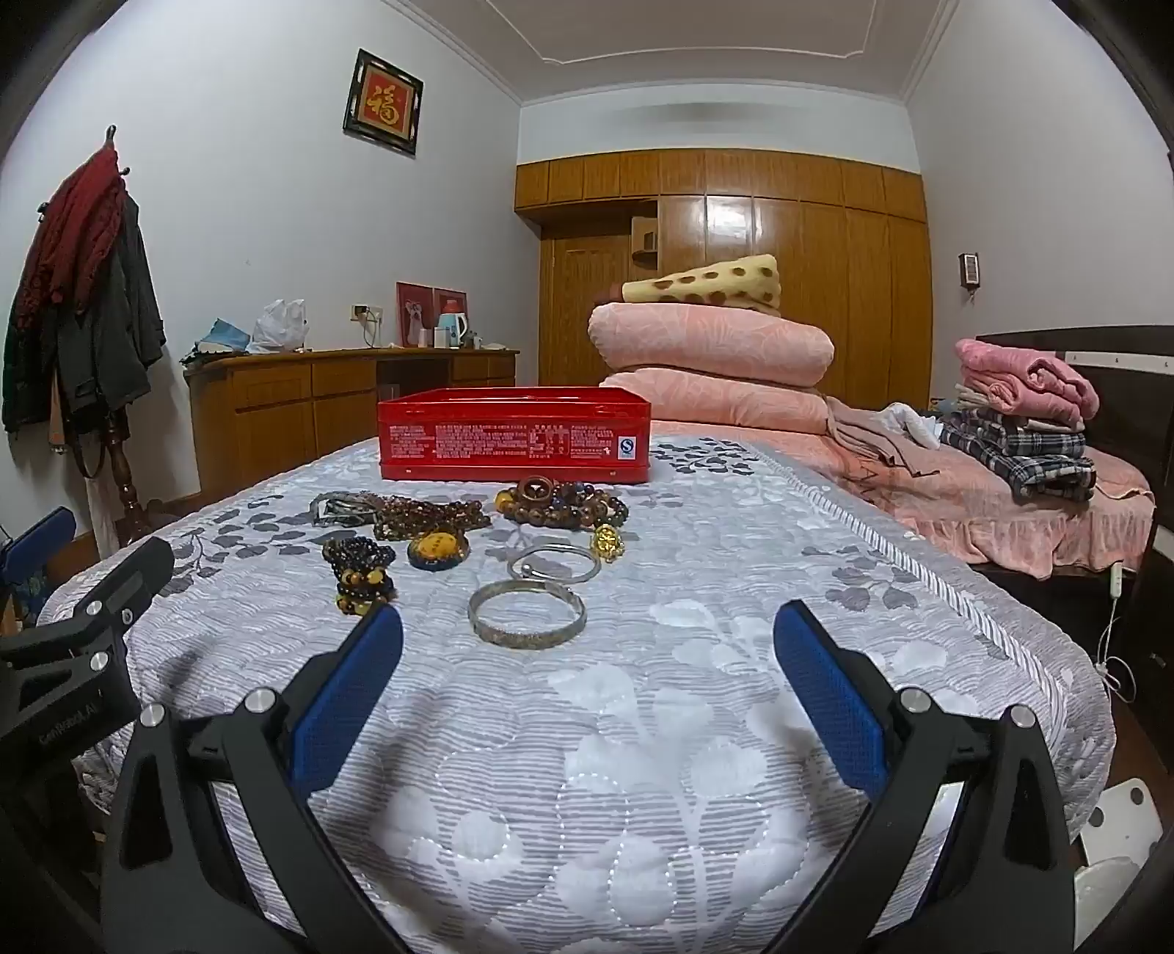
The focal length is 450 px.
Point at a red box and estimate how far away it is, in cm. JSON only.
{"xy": [450, 432], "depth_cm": 37.0}
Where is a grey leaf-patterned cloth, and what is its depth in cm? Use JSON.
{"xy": [629, 787], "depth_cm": 9.5}
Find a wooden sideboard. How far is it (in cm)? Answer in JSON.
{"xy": [266, 415], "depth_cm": 134.2}
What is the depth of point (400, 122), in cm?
202.6
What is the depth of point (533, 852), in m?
0.077
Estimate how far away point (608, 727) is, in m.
0.115
